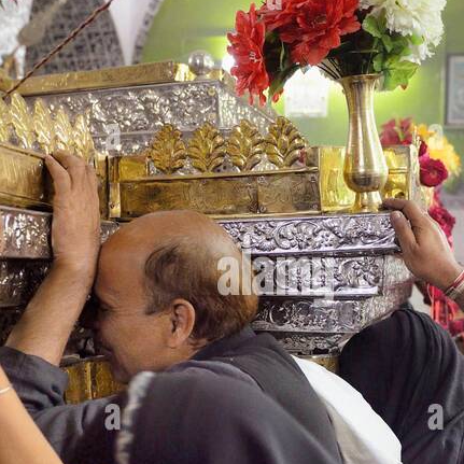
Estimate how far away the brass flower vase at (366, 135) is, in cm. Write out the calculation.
Opposite edges: (362, 74), (367, 211)
Actual size ≈ 24.1 cm
Size in pixels = sqrt((367 - 362)^2 + (211 - 74)^2) = 137 px
Focal length ≈ 890 px
Depth = focal length * actual size / size in pixels = 890 * 24.1 / 137 = 156.6 cm
